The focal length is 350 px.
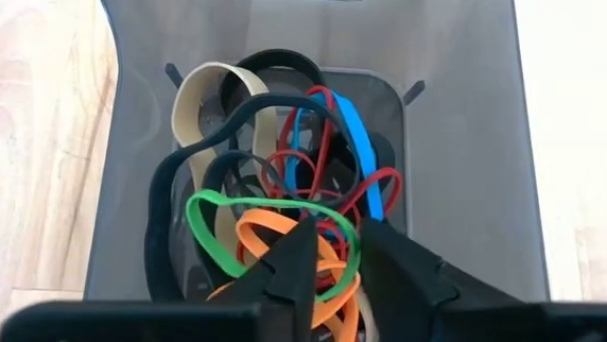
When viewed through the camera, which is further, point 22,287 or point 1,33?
point 1,33

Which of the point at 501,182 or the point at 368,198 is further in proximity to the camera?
the point at 501,182

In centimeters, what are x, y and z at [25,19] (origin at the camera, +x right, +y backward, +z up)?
(-15.2, -18.6, 8.3)

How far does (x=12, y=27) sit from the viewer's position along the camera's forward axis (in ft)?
0.60

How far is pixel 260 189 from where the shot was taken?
0.15m

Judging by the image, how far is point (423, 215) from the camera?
179 millimetres

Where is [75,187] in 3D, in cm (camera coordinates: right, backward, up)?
(-11.3, -16.8, -0.8)

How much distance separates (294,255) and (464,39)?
0.16 meters

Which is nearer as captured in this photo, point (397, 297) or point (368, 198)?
point (397, 297)

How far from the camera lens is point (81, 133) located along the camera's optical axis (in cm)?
17.4

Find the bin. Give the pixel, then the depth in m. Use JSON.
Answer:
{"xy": [133, 138], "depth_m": 0.174}

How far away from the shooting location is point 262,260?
74 millimetres

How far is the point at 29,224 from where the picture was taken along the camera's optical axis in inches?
6.41

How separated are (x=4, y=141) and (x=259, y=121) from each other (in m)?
0.13

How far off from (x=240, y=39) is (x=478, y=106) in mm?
140

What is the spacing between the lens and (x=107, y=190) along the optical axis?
0.17 m

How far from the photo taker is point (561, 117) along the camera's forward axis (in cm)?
19.9

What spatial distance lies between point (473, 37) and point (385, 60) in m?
0.05
